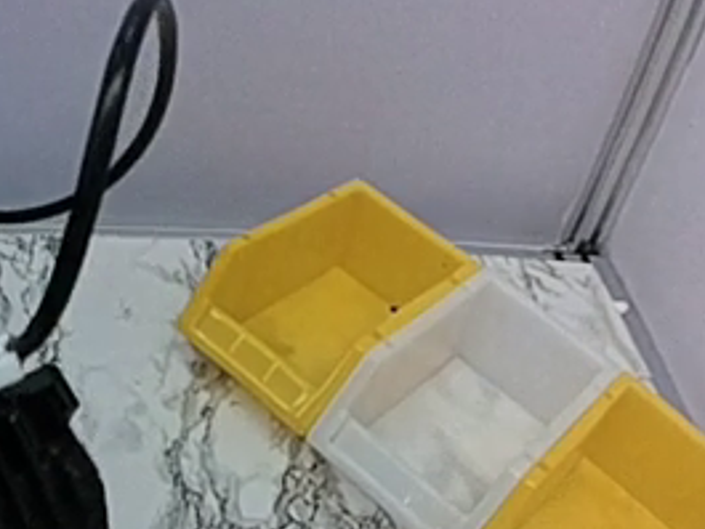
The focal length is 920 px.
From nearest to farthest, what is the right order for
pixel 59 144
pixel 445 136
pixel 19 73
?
1. pixel 19 73
2. pixel 59 144
3. pixel 445 136

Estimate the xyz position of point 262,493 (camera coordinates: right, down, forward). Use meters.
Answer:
(-0.054, 0.140, 0.551)

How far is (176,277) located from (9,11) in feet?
0.783

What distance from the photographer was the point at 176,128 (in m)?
0.737

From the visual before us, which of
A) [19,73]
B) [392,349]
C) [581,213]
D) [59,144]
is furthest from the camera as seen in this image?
[581,213]

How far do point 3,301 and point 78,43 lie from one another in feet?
0.675

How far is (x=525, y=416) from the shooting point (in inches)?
25.87

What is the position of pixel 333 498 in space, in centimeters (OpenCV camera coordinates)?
(-1.0, 14.5, 56.1)

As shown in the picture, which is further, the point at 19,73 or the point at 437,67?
the point at 437,67

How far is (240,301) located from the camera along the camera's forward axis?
0.639 m

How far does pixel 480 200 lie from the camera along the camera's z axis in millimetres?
860

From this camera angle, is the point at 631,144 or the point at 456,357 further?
the point at 631,144

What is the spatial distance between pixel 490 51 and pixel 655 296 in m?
0.253

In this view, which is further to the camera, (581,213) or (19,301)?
(581,213)

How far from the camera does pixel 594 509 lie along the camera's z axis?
1.988 ft

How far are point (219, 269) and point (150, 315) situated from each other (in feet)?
0.267

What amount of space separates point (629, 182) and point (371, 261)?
292mm

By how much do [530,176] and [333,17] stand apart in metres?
0.255

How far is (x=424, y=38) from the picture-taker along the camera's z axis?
735 mm

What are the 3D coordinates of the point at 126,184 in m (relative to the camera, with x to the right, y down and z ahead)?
(-0.189, -0.069, 0.758)

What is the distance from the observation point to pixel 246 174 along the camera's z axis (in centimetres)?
78.2

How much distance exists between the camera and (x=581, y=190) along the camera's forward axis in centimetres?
87.7

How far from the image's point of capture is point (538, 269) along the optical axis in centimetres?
80.4
